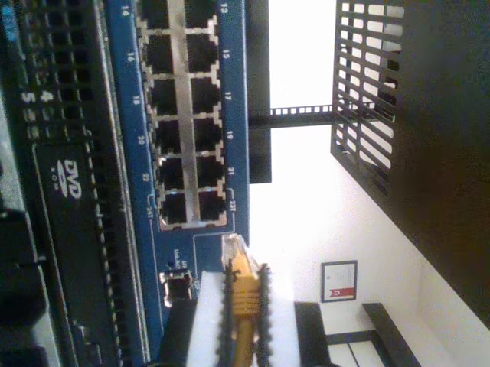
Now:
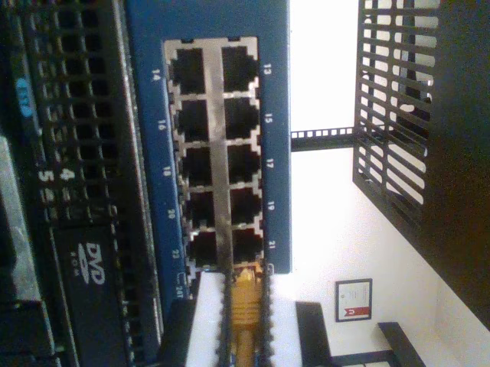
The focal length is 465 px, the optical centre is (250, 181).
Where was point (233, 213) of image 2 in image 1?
[197, 141]
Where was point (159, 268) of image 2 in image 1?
[131, 188]
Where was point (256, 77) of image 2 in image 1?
[215, 15]
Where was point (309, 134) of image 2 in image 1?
[293, 111]
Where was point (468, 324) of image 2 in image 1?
[449, 305]
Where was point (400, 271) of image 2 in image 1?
[384, 254]
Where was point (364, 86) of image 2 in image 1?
[342, 59]
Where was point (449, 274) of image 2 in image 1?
[412, 232]
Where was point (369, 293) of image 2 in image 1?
[354, 275]
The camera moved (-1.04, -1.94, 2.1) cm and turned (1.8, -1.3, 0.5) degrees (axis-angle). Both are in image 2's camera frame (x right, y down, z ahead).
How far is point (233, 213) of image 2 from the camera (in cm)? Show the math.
Same point in image 1: (197, 141)
Lens distortion: small
Without the rotation = (197, 141) rotated by (-1.8, 1.3, -0.5) degrees = (207, 156)
Disparity in y = 156 - 213 = -57 px
Pixels from centre = 156 - 181 = -25 px
Depth = (focal length · move down - pixels from centre · move ahead) / disparity = (465 · (-1.94) - (-25) · 2.1) / (-57) = (-902.1 - (-52.5)) / (-57) = -849.6 / (-57) = 14.9 cm
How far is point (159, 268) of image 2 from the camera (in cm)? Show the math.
Same point in image 1: (131, 188)
Lens distortion: small
Without the rotation = (131, 188) rotated by (-1.8, 1.3, -0.5) degrees = (142, 204)
Disparity in y = 204 - 268 = -64 px
Pixels from centre = 204 - 181 = 23 px
Depth = (focal length · move down - pixels from centre · move ahead) / disparity = (465 · (-1.94) - 23 · 2.1) / (-64) = (-902.1 - 48.3) / (-64) = -950.4 / (-64) = 14.8 cm
